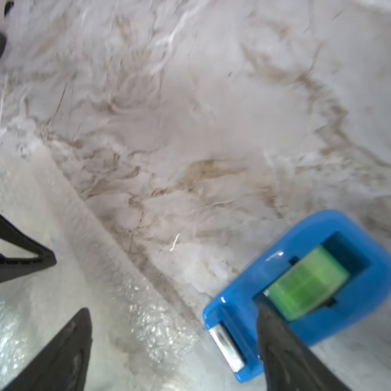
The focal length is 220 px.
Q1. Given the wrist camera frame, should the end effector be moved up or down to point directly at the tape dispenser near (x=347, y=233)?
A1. up

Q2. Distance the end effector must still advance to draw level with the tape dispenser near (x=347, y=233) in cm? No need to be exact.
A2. 4 cm

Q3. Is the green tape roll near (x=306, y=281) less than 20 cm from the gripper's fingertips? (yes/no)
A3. yes

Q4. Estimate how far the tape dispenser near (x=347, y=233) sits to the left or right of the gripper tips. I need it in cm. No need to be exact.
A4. 10 cm to the right

